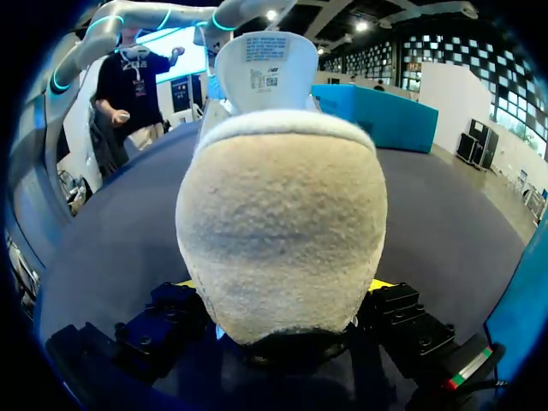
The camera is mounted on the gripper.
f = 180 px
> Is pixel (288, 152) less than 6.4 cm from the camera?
yes
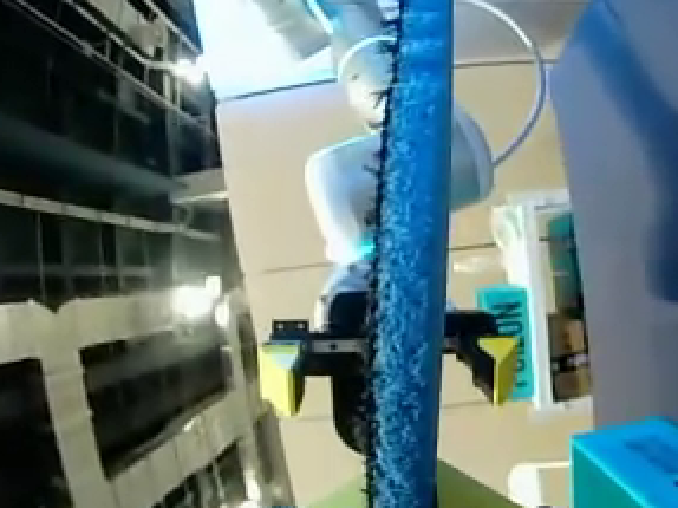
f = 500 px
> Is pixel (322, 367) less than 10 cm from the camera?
no
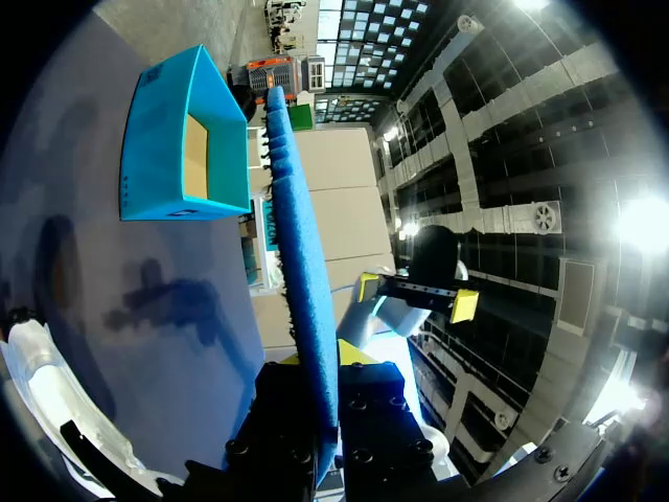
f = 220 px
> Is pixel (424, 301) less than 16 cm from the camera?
no
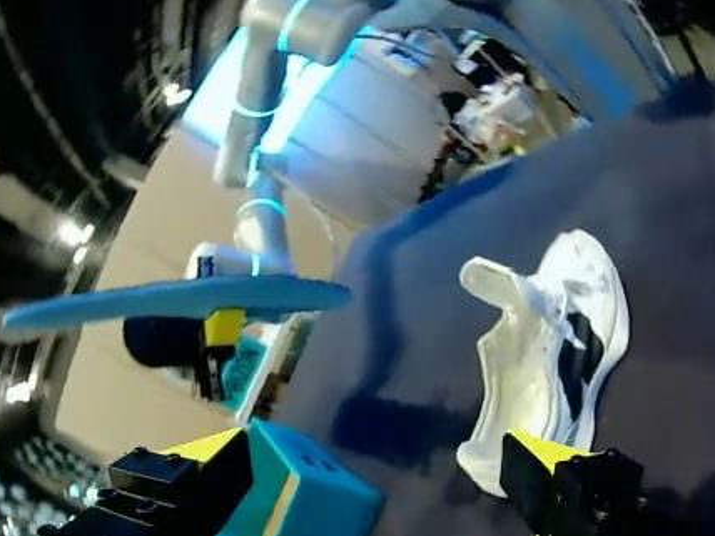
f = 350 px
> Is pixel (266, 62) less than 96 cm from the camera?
yes
